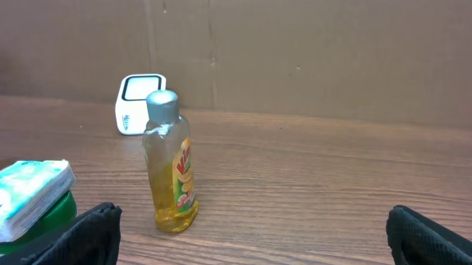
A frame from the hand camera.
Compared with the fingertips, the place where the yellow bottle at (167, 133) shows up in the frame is higher.
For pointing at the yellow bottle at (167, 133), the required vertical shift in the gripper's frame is down.
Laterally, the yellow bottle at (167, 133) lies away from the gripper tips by 3.8 inches left.
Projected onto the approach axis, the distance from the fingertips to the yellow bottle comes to 6.6 inches.
